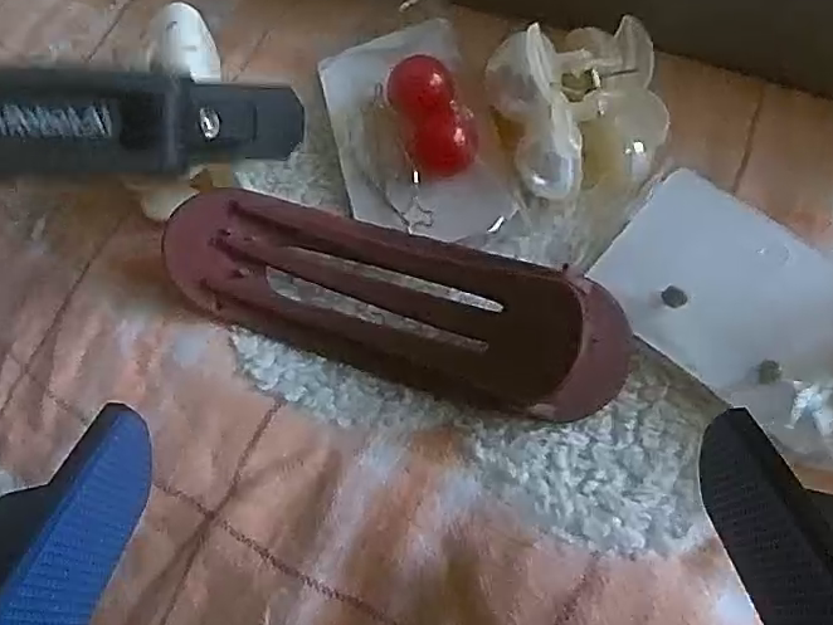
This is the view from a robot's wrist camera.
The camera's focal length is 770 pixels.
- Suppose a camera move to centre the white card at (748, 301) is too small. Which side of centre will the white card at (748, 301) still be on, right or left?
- right
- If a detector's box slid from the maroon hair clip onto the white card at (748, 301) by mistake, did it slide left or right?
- right
